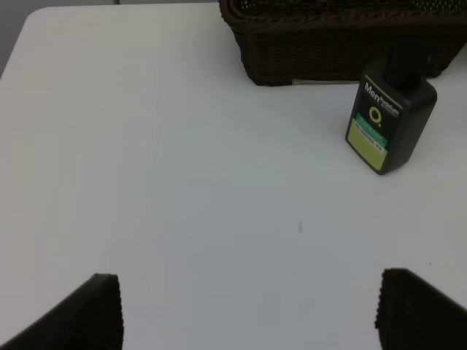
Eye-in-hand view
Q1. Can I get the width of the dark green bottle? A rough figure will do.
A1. approximately 7 cm

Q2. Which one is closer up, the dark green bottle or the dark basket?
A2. the dark green bottle

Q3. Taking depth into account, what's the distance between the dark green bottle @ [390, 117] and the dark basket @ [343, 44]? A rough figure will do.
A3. approximately 12 cm

